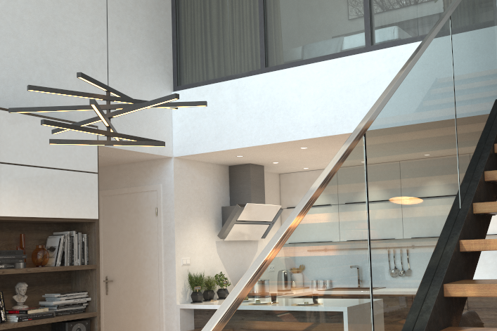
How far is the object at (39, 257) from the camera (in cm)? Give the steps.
Edge pixels: (40, 244), (40, 266)
Physical size ≈ 17.3 cm
Size in pixels = 266 - 244 = 22 px
Focal length ≈ 620 px
Depth = focal length · physical size / size in pixels = 620 · 17.3 / 22 = 487.5 cm
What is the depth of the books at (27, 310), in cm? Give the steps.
Edge pixels: (8, 310), (48, 310)
Physical size ≈ 31.6 cm
Size in pixels = 48 - 8 = 40 px
Depth = focal length · physical size / size in pixels = 620 · 31.6 / 40 = 489.8 cm
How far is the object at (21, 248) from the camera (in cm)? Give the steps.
Edge pixels: (21, 233), (23, 261)
Physical size ≈ 22.1 cm
Size in pixels = √((23 - 21)² + (261 - 233)²) = 28 px
Depth = focal length · physical size / size in pixels = 620 · 22.1 / 28 = 489.4 cm
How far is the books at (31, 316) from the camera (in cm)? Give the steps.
Edge pixels: (6, 318), (54, 313)
Physical size ≈ 36.5 cm
Size in pixels = √((54 - 6)² + (318 - 313)²) = 48 px
Depth = focal length · physical size / size in pixels = 620 · 36.5 / 48 = 471.5 cm
